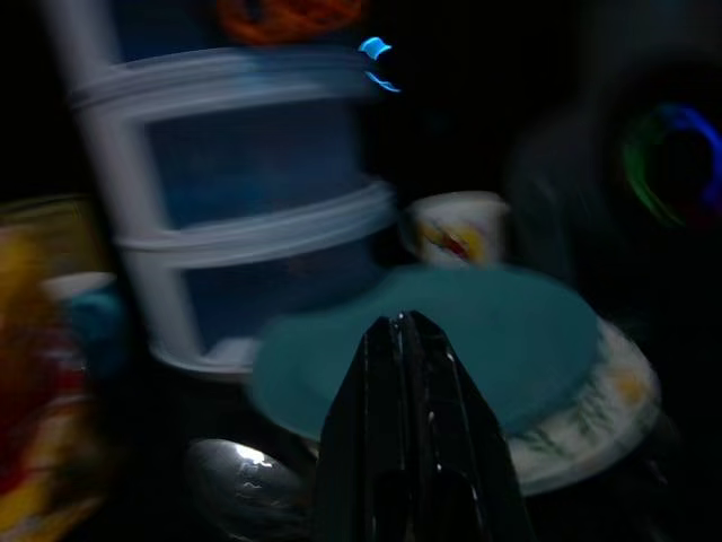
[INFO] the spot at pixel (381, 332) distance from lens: 3.8 in
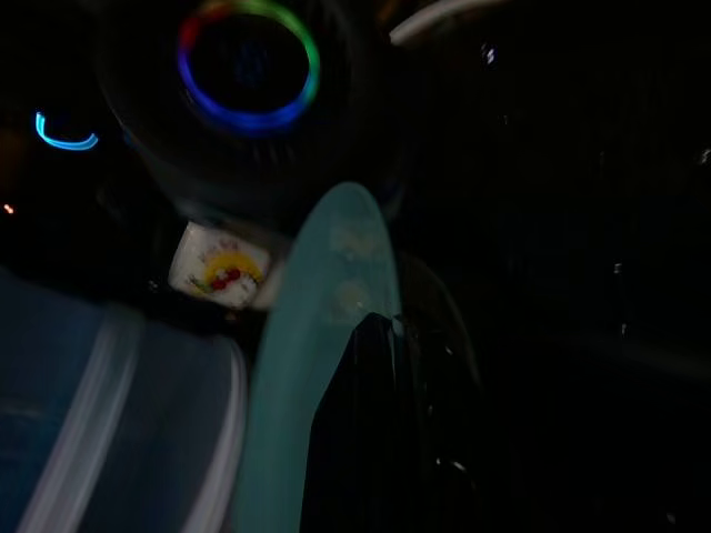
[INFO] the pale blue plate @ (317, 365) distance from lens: 8.3 in
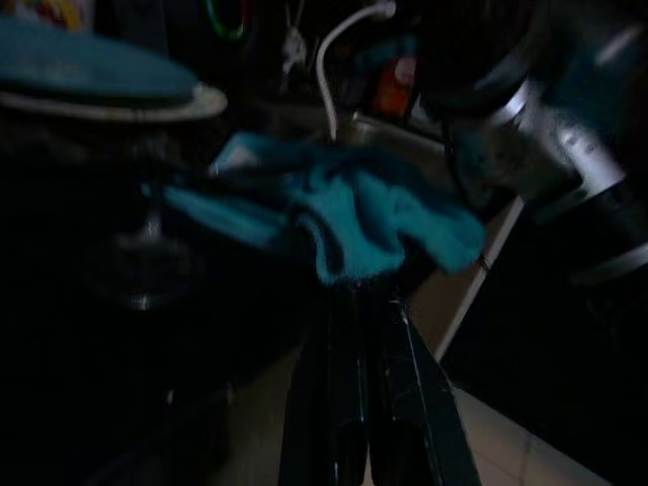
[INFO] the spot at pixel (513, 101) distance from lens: 9.2 in
